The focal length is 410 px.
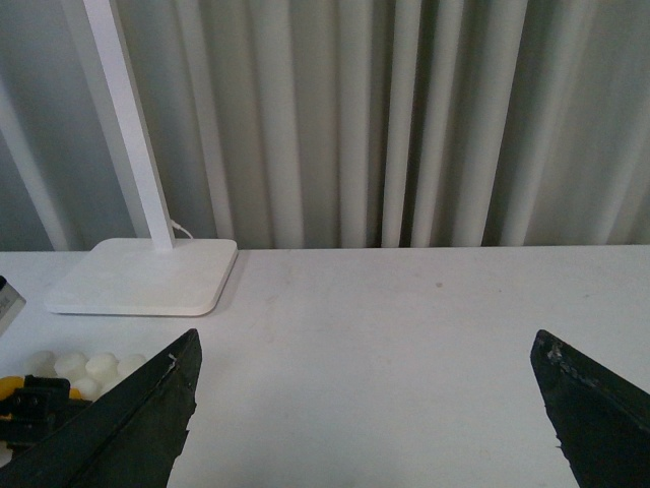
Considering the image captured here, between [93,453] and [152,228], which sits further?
[152,228]

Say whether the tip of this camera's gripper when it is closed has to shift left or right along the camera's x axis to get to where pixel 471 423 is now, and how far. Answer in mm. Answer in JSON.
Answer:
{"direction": "right", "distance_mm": 116}

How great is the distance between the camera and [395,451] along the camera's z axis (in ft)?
1.043

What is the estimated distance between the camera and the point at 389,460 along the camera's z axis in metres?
0.312

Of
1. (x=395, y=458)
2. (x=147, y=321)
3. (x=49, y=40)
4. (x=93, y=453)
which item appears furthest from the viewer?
(x=49, y=40)

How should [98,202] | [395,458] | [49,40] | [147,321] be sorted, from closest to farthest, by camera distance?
1. [395,458]
2. [147,321]
3. [49,40]
4. [98,202]

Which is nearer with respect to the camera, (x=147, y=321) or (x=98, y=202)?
(x=147, y=321)

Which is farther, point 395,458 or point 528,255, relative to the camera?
point 528,255

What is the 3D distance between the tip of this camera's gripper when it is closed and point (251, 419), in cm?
28.6

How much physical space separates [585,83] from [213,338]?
1.813 feet

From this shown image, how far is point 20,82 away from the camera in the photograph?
0.540m

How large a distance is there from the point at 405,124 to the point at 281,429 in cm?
38.5

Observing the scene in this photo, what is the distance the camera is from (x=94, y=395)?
34.9 centimetres

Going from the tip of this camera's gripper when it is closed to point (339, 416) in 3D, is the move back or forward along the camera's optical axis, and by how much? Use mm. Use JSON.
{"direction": "forward", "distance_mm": 248}

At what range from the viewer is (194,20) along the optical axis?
47.6cm

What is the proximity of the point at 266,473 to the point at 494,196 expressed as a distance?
0.475 m

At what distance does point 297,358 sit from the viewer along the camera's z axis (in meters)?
0.409

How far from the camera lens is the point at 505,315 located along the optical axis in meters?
0.460

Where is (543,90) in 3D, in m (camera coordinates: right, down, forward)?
(0.267, -0.193, 0.490)

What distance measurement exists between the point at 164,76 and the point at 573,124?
55.2 centimetres

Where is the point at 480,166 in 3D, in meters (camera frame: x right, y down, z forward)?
(0.205, -0.109, 0.532)

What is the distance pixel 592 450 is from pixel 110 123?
61.5 cm

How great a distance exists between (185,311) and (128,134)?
0.707 feet

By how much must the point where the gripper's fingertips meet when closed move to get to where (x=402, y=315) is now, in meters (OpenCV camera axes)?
(0.081, 0.054, 0.365)

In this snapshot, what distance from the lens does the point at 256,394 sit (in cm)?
37.0

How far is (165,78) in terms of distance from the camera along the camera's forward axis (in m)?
0.535

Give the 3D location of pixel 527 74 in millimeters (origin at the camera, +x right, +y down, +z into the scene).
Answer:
(252, -217, 499)
